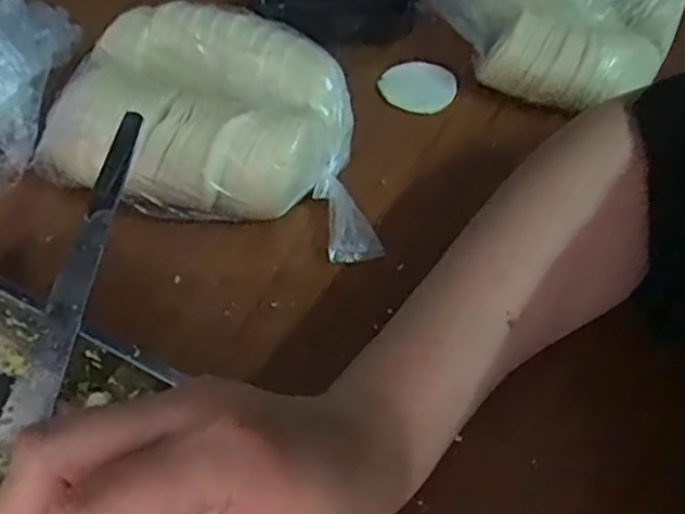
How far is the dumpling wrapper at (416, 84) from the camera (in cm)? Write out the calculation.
Edge pixels: (377, 88), (457, 88)
Real size ≈ 5.1 cm
Apparent size = 457 - 377 = 80 px
Focal length ≈ 660 px
Distance from the camera = focal length × real size / apparent size = 660 × 5.1 / 80 = 42.1 cm
